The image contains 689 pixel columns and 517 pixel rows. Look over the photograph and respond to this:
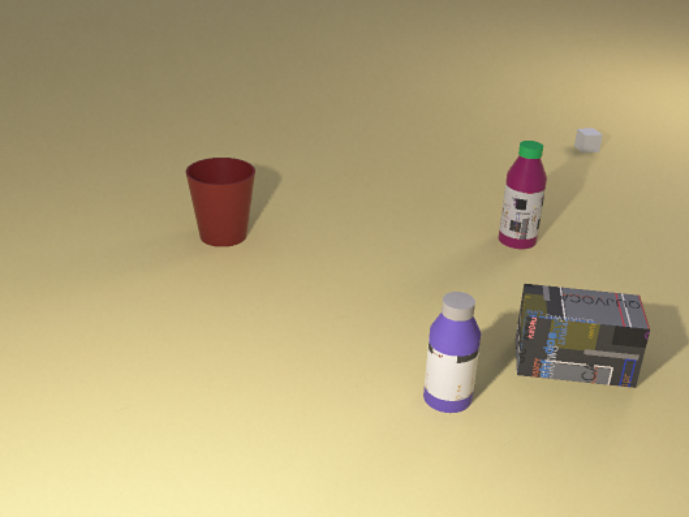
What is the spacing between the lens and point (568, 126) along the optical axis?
149.4 cm

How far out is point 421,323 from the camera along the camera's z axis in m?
0.93

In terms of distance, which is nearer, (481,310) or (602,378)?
(602,378)

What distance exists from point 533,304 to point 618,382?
0.12 metres

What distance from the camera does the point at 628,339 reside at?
81.1cm

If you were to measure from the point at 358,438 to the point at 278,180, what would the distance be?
0.57 metres

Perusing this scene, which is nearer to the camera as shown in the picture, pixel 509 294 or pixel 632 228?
pixel 509 294

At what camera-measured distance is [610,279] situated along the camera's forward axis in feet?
3.37

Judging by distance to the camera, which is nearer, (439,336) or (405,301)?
(439,336)

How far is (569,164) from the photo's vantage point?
134.1 centimetres

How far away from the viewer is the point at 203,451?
748mm

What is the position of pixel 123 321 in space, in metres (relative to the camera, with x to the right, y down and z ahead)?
(-0.237, 0.067, 0.919)

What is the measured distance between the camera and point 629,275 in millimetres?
1036

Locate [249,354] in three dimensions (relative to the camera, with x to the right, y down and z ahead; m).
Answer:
(-0.097, 0.099, 0.872)

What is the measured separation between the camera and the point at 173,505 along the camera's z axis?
2.271 ft

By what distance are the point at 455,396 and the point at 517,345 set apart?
12.1cm

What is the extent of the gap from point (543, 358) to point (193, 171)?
49.6cm
